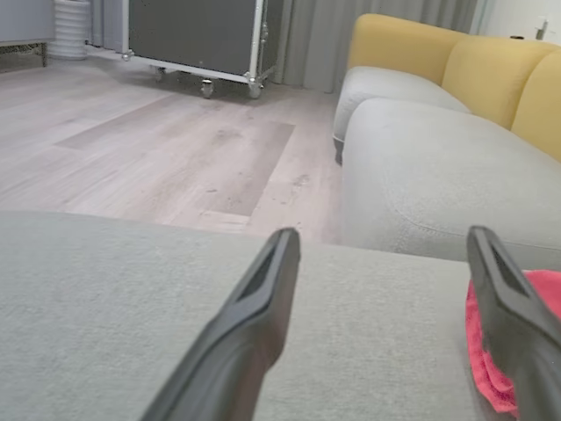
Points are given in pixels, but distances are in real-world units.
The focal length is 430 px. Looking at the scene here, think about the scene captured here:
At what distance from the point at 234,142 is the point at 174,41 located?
0.93 m

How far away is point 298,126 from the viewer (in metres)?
2.36

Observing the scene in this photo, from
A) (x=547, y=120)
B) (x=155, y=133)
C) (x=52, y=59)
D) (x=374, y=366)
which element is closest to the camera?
(x=374, y=366)

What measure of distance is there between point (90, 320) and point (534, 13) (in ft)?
8.45

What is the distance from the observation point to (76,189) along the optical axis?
1315mm

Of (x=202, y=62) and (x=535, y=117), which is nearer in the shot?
(x=535, y=117)

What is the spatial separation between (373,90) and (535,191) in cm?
114.2

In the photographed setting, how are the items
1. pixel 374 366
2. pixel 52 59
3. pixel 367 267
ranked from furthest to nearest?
pixel 52 59 → pixel 367 267 → pixel 374 366

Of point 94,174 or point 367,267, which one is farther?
point 94,174

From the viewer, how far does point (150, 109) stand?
86.75 inches

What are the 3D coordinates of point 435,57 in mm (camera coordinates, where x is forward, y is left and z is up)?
(2539, -951, 961)

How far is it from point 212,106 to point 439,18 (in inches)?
80.05

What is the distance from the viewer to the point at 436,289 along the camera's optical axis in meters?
0.35

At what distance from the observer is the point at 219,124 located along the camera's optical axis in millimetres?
2153

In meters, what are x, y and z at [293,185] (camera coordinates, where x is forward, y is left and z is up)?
(1.579, -0.051, 0.092)

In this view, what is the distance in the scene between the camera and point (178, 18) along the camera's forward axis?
245.3 centimetres

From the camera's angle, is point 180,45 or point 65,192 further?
point 180,45

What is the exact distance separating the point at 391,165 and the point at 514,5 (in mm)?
2301

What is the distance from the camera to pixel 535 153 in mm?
1032

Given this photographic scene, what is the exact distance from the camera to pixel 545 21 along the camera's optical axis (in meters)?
1.93

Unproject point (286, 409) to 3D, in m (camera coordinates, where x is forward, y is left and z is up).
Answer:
(0.232, -0.004, -0.105)

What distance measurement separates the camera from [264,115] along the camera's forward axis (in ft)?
8.07

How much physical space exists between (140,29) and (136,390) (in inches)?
101.90
